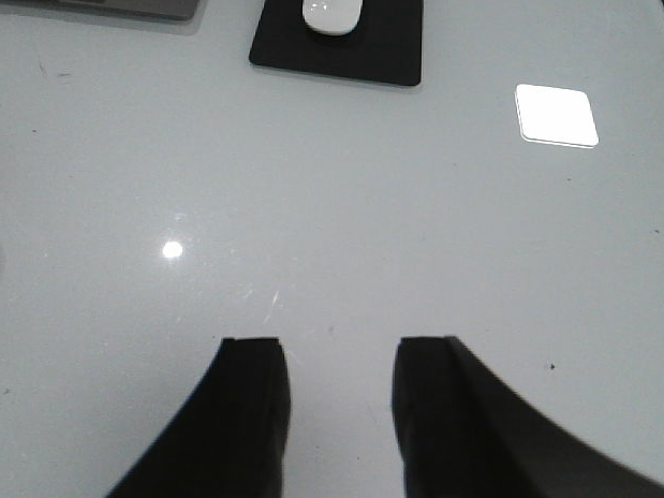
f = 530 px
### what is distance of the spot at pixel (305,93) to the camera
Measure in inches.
18.8 in

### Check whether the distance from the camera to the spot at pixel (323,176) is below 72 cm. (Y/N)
Y

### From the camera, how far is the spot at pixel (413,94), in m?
0.488 m

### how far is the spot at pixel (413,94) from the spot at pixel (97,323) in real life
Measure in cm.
33.0 cm

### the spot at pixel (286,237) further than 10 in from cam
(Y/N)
Y

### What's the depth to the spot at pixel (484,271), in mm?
393 mm

